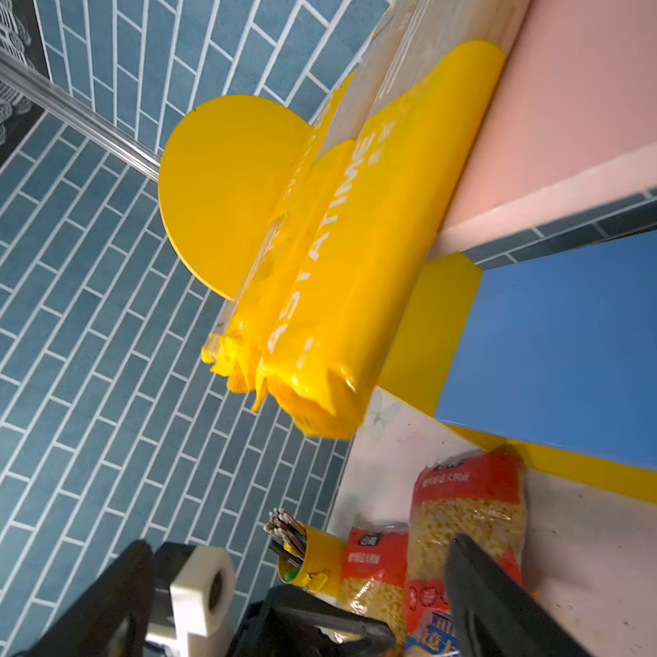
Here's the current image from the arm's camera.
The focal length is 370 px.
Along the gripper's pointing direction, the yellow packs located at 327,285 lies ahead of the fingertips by 7.7 cm.
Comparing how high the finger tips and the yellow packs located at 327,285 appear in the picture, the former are lower.
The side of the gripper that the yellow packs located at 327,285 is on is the right.
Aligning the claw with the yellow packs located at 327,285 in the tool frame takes 1.6 cm to the right and 4.0 cm up.
